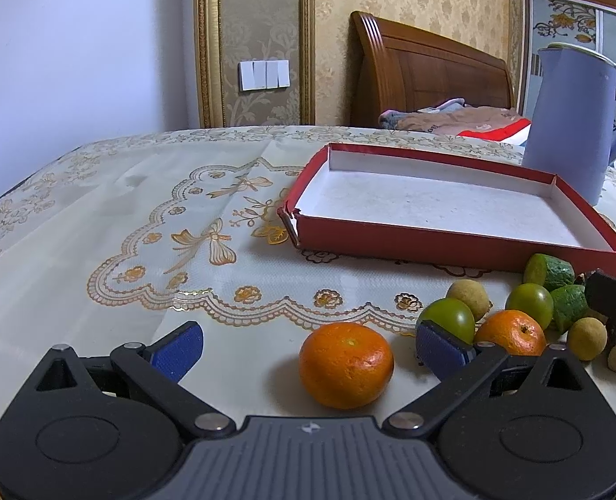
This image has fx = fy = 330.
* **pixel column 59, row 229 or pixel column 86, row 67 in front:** Pixel column 59, row 229
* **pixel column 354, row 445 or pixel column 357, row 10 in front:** Pixel column 354, row 445
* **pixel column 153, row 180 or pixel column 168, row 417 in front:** Pixel column 168, row 417
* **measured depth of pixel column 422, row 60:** 1.274 m
